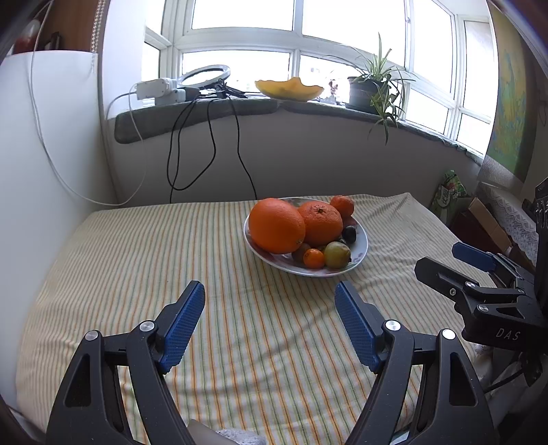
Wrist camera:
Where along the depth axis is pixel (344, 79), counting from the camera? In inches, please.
about 40in

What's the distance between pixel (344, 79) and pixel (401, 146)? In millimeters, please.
about 819mm

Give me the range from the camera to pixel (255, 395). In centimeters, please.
about 14cm

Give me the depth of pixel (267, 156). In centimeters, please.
about 52cm

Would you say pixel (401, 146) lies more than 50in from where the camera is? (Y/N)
N

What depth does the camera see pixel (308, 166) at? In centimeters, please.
about 55cm

